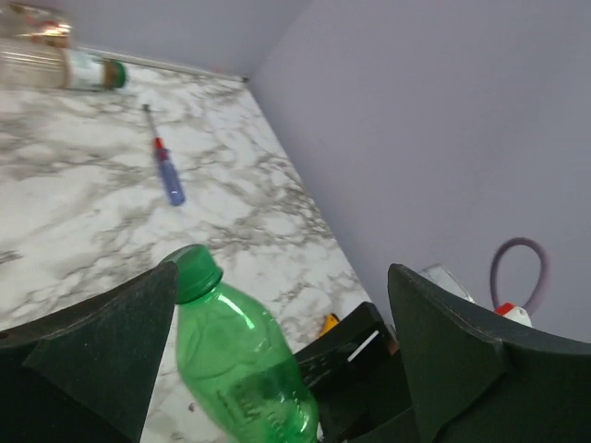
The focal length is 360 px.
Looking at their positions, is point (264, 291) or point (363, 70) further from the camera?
point (363, 70)

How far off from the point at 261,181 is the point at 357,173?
21.2 cm

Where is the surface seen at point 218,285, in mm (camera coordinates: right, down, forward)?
(-42, 32, 192)

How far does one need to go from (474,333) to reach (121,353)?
9.3 centimetres

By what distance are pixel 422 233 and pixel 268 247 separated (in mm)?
313

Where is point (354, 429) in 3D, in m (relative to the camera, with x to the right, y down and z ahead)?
(0.041, 0.149, 0.262)

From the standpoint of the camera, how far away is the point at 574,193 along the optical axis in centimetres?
56.3

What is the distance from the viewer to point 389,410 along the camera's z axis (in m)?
0.243

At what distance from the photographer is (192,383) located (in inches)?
7.61

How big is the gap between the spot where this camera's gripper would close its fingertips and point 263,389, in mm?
86

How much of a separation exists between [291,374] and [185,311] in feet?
0.245

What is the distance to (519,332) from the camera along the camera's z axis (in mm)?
78

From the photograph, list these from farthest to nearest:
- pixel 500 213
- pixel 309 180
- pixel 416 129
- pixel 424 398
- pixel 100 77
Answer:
pixel 309 180 > pixel 416 129 > pixel 500 213 > pixel 100 77 > pixel 424 398

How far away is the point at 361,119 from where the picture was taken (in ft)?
2.491

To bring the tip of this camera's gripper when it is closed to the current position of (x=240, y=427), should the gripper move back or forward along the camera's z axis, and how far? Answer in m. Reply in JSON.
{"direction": "forward", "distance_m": 0.047}

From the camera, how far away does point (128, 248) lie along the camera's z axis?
47.6cm

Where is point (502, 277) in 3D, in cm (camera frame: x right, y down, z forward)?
(37.1, 9.3, 65.1)

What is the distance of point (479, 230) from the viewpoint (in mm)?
660

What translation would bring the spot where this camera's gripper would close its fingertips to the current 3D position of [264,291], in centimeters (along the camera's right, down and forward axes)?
(-4.9, 8.8, 44.5)

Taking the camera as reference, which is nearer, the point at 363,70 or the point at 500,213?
the point at 500,213

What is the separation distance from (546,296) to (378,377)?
1.687 ft

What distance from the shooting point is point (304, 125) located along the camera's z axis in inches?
33.33

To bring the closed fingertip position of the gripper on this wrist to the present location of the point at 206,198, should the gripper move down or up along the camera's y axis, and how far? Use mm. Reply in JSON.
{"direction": "up", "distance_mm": 65}

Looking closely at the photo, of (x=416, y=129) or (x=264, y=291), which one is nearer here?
(x=264, y=291)

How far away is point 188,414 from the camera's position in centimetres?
42.4

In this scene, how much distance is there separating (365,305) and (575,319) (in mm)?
531

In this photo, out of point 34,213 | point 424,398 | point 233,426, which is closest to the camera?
point 424,398
